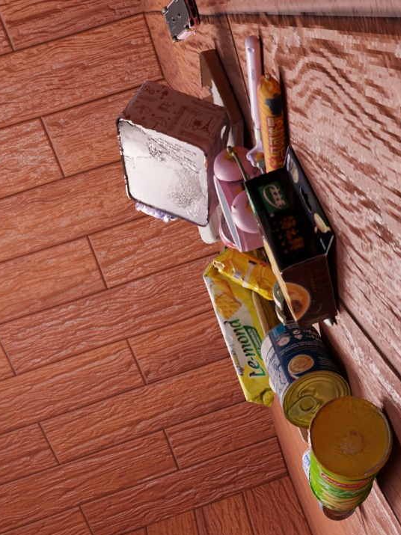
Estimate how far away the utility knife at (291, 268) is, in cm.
72.8
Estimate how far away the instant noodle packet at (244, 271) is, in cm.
94.0
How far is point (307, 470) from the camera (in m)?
1.01
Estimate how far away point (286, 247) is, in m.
0.61
